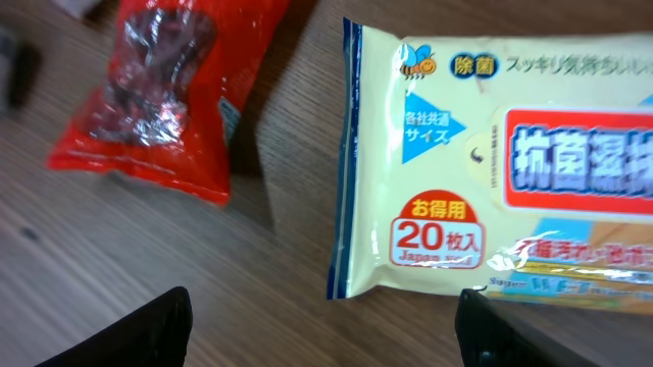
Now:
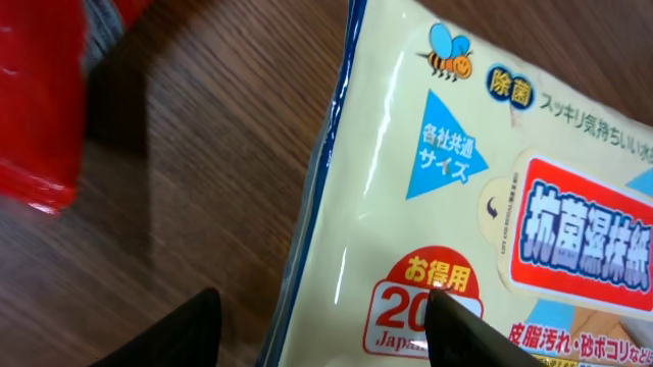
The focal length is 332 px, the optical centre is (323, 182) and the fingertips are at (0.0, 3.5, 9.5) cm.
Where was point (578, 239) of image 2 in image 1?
[581, 164]
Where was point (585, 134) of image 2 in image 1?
[566, 75]
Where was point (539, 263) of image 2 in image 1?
[536, 190]
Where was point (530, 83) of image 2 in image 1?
[492, 55]
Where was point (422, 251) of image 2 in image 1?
[422, 195]
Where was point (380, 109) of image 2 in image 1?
[376, 113]
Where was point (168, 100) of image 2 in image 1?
[268, 142]
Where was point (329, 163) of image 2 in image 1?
[356, 155]
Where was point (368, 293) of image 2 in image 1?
[388, 227]
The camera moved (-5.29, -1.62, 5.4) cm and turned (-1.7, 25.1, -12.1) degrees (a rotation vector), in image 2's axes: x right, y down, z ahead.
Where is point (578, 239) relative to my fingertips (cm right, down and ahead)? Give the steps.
Same point in image 1: (581, 164)
Lens distortion: small
With the camera's turn undone = (581, 164) rotated by (1.7, -25.1, 12.1) degrees = (398, 189)
Shift in x = 398 - 578 = -180 px
Pixels from centre = 398 - 323 = 75 px
Depth = (focal length * move right - pixels from centre * move ahead) / shift = (332 * (-5.29) - 75 * 5.4) / (-180) = (-1756.28 - 405) / (-180) = -2161.28 / (-180) = 12.0 cm
Right of the camera = (x - centre x) * depth / focal length = (578 - 323) * 12.0 / 332 = 9.2 cm
Down from the camera = (y - centre y) * depth / focal length = (239 - 182) * 12.0 / 332 = 2.1 cm
From the fingertips = (right, down, depth) - fingertips = (9.2, 2.1, 12.0) - (0.0, 3.5, 9.5) = (9.2, -1.4, 2.5) cm
Would the fingertips close on that exact spot? no
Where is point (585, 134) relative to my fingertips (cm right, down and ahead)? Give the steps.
Same point in image 1: (566, 75)
Lens distortion: small
With the camera's turn undone = (566, 75) rotated by (1.7, -25.1, 12.1) degrees = (404, 115)
Shift in x = 404 - 585 = -181 px
Pixels from centre = 404 - 323 = 81 px
Depth = (focal length * move right - pixels from centre * move ahead) / shift = (332 * (-5.29) - 81 * 5.4) / (-181) = (-1756.28 - 437.4) / (-181) = -2193.68 / (-181) = 12.1 cm
Right of the camera: about 9.7 cm
Down from the camera: about -1.8 cm
From the fingertips = (right, down, depth) - fingertips = (9.7, -1.8, 12.1) - (0.0, 3.5, 9.5) = (9.7, -5.3, 2.6) cm
Would the fingertips close on that exact spot? no
